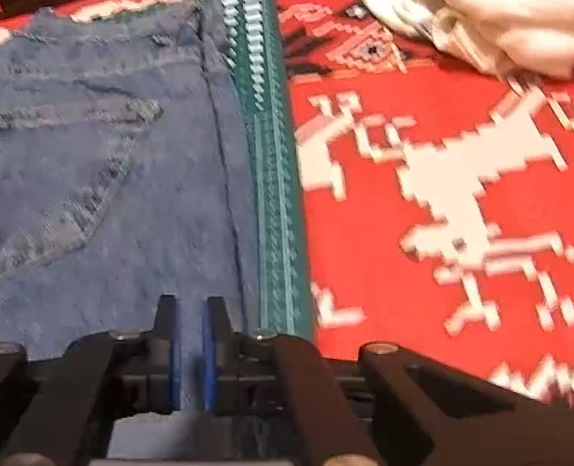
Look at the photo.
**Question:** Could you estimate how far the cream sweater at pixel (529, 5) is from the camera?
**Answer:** 262mm

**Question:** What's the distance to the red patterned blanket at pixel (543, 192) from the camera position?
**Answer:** 239mm

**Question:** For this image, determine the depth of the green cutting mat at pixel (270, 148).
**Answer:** 285mm

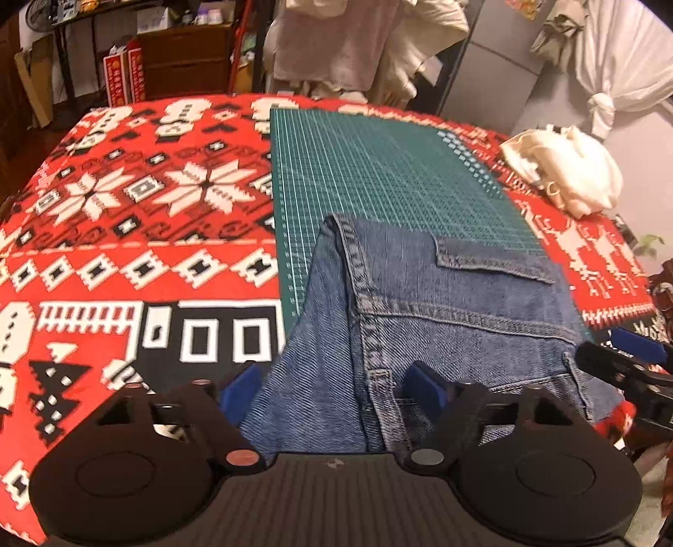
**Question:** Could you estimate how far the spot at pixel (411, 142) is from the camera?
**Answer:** 390mm

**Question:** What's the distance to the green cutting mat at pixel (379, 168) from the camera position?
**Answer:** 329mm

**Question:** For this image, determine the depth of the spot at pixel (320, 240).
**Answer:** 227mm

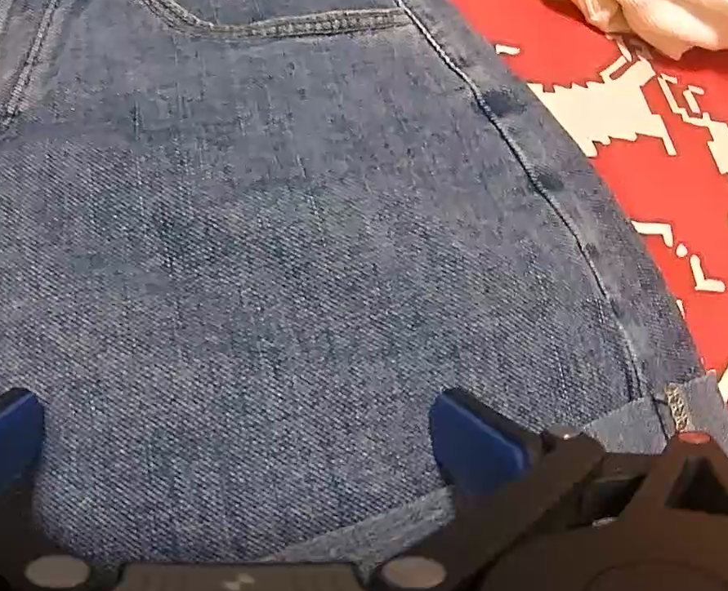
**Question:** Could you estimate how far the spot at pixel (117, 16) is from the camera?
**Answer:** 205mm

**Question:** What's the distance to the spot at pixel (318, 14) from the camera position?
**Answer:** 219mm

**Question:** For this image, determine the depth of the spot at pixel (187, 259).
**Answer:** 166mm

